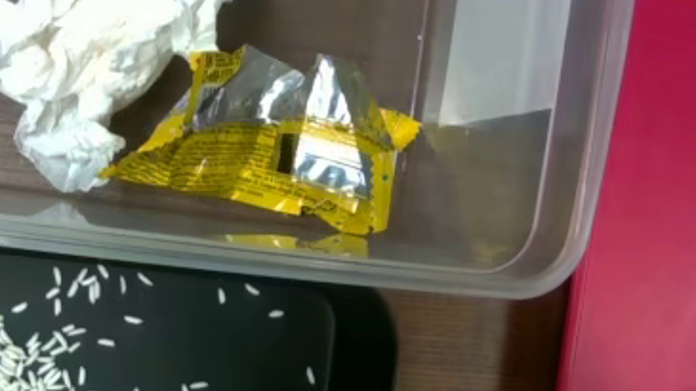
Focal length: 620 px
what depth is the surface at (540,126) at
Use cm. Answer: 17.8
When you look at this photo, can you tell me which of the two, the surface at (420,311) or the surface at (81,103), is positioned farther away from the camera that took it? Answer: surface at (420,311)
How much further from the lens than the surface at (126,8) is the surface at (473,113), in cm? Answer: 3.1
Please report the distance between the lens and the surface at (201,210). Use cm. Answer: 22.3
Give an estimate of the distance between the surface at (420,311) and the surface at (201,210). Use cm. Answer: 9.7
